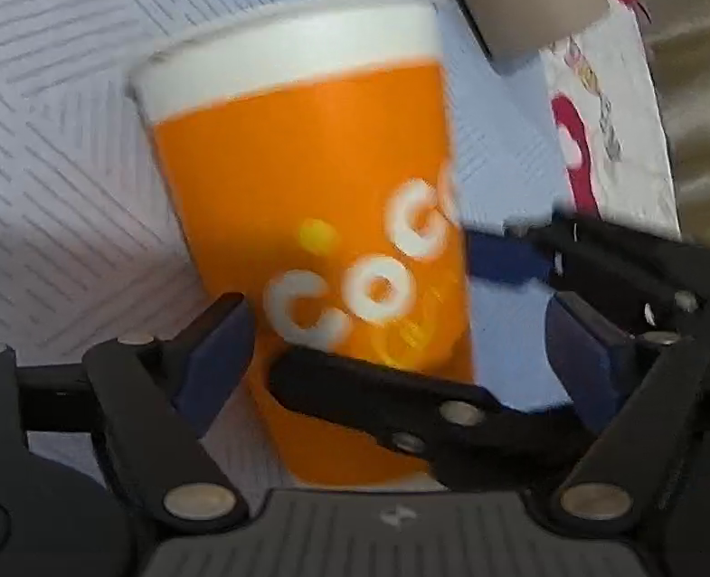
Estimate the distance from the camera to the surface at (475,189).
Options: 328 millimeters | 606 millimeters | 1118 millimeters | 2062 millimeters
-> 328 millimeters
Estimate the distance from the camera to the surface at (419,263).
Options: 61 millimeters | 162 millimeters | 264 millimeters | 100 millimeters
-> 162 millimeters
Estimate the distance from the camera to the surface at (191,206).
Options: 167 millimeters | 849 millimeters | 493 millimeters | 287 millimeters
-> 167 millimeters
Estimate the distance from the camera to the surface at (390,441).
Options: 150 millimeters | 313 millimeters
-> 150 millimeters
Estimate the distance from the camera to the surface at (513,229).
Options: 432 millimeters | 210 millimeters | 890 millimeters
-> 210 millimeters
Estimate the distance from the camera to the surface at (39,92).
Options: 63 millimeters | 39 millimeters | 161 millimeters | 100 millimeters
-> 161 millimeters
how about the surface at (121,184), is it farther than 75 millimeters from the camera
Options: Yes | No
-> Yes
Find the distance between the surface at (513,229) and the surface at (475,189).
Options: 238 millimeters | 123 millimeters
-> 123 millimeters
